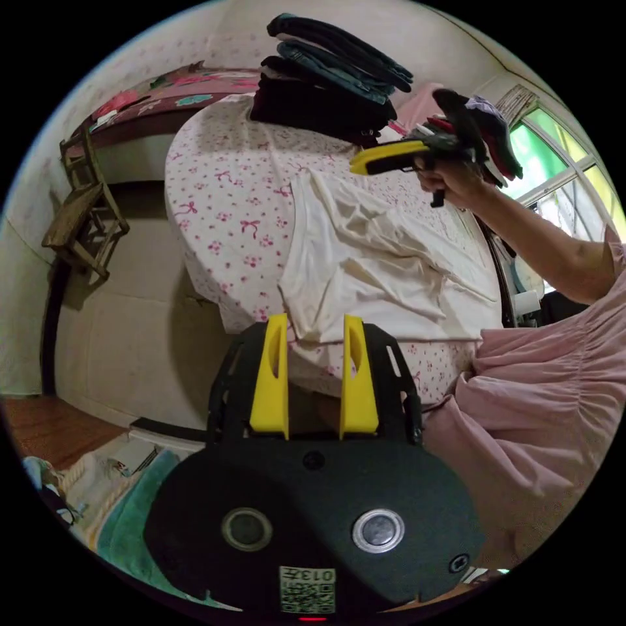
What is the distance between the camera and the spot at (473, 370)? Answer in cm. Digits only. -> 39
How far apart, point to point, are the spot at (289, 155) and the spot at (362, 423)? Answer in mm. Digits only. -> 497
